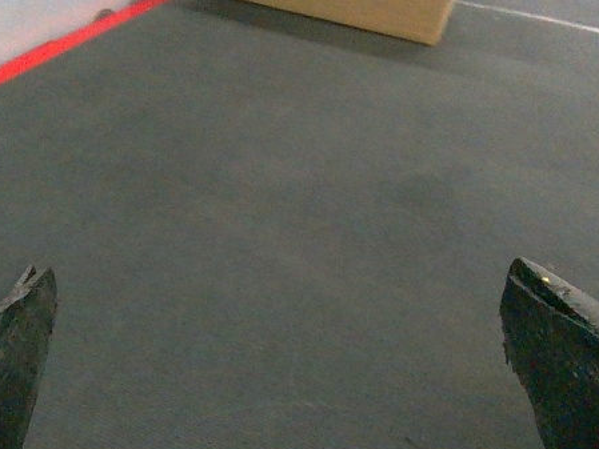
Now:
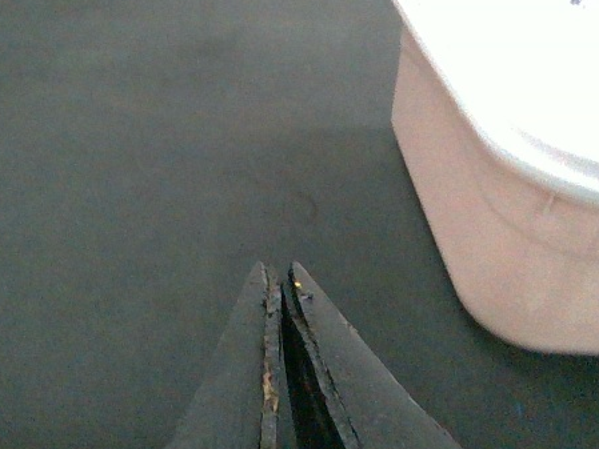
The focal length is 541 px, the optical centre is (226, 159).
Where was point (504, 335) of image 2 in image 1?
out of view
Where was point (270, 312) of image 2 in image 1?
on the gripper
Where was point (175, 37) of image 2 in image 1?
[374, 161]
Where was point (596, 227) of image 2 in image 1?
out of view
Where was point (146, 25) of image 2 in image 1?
[342, 133]
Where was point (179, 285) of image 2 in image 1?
out of view
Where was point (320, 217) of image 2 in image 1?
out of view
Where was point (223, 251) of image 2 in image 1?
out of view
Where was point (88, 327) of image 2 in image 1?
out of view
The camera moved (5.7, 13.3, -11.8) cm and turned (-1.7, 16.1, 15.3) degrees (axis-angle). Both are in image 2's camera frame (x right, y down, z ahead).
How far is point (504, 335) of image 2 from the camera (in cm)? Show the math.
Match in image 1: out of view, so can't triangulate
Estimated depth ≈ 31.5 cm
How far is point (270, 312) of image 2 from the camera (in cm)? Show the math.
Match in image 1: it moves with the camera, so can't triangulate
Estimated depth ≈ 8.5 cm
